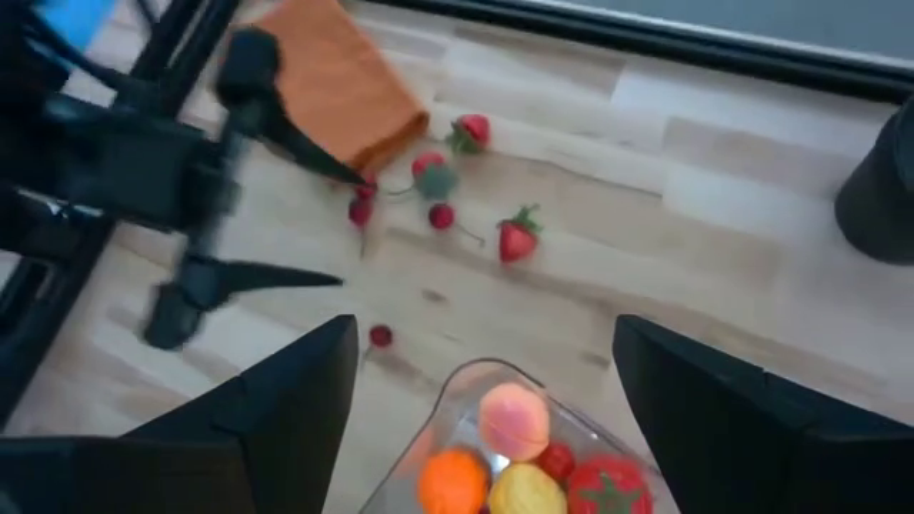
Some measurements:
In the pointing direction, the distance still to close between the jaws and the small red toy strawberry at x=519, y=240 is 26.4cm.
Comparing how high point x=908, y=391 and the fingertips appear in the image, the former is lower.
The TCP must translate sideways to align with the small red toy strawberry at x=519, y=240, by 4.1cm right.
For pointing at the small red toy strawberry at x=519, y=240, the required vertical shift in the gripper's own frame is down.
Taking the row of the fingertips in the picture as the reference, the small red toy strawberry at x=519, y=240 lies above it.
